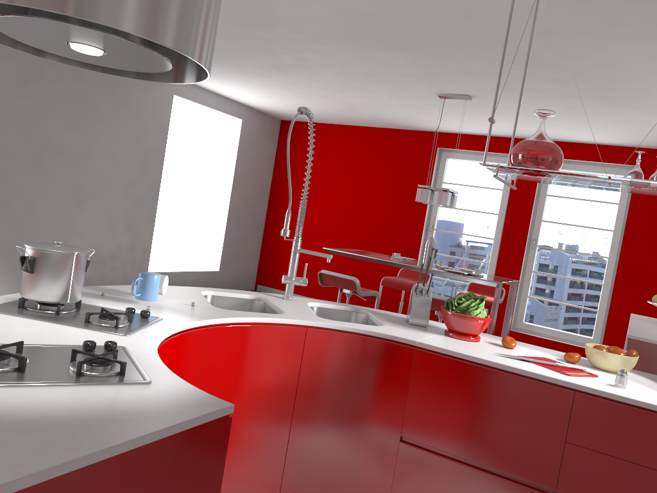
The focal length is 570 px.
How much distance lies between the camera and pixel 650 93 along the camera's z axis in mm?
4238

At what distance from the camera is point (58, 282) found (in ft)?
5.74

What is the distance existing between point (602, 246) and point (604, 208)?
434 mm

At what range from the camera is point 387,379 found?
2345 mm

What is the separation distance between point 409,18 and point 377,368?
2.27 m

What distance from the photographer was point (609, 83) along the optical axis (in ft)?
13.6

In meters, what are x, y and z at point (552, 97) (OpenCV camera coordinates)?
(1.89, -1.26, 4.79)

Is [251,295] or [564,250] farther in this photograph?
[564,250]

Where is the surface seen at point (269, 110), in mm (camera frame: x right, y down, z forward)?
(-807, -1875, 7824)

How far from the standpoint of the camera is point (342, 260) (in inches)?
314

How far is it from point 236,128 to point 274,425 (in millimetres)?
6046

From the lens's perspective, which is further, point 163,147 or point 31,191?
point 163,147

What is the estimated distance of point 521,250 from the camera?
22.4 feet

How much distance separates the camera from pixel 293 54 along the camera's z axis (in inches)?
189

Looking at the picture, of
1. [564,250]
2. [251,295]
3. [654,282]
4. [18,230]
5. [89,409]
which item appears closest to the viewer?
[89,409]

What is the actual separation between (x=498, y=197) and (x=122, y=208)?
4468 millimetres

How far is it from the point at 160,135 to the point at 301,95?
1.68m

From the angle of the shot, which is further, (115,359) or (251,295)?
(251,295)

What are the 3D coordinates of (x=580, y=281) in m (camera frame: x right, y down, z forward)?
(2.93, 0.41, 6.62)

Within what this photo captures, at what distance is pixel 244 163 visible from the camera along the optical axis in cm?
795

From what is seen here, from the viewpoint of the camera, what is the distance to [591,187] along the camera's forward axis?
2.44 meters

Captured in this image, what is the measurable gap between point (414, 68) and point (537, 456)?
3363mm

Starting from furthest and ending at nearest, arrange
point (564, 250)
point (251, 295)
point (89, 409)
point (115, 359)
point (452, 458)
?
point (564, 250) → point (251, 295) → point (452, 458) → point (115, 359) → point (89, 409)
